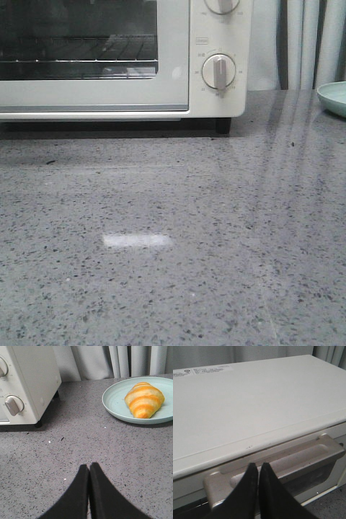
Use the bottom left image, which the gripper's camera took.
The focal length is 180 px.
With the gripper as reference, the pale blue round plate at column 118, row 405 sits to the right.
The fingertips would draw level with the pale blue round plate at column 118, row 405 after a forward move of 331 mm.
